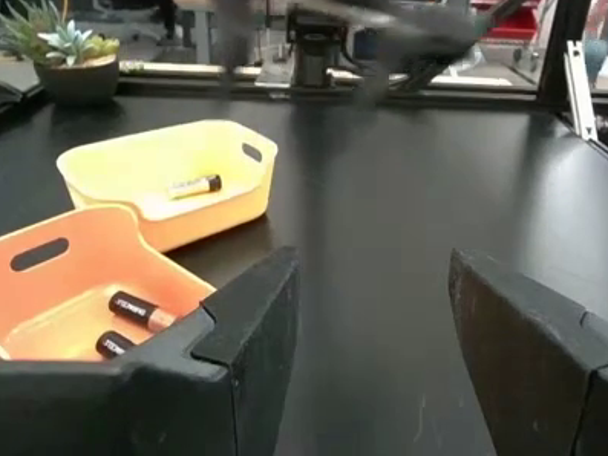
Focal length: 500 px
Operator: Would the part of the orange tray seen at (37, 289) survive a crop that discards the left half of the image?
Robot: no
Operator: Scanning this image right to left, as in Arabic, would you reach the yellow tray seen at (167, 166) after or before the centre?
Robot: after
